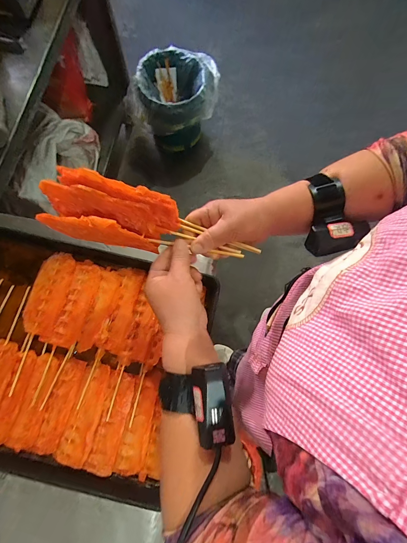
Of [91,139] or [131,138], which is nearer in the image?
[91,139]

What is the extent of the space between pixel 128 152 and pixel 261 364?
1.462 metres

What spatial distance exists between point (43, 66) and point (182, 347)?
2.916ft

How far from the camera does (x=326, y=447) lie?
0.173 metres

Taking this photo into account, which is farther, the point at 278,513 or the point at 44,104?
the point at 44,104

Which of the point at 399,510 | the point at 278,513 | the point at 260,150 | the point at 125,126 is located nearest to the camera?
the point at 399,510

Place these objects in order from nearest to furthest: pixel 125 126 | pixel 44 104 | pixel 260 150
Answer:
pixel 44 104 < pixel 125 126 < pixel 260 150

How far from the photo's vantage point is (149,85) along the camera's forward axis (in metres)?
1.191

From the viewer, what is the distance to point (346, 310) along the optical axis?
0.217m

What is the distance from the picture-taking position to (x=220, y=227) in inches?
12.56

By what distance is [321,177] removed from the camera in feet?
1.079

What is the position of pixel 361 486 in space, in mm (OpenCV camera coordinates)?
(85, 116, 144)

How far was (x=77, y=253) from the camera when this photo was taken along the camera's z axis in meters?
0.568

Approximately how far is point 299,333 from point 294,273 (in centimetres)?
105.7

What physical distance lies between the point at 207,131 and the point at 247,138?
273 mm

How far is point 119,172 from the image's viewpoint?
5.118 feet

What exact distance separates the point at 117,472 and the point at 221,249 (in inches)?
17.40

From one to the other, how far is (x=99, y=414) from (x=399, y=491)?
482 mm

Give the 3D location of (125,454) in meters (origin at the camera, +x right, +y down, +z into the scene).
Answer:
(-0.139, 0.327, 0.478)

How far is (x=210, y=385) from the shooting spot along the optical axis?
0.238m

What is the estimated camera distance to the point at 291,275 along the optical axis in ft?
4.119

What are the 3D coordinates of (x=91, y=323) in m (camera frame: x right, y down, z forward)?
(-0.220, 0.101, 0.523)
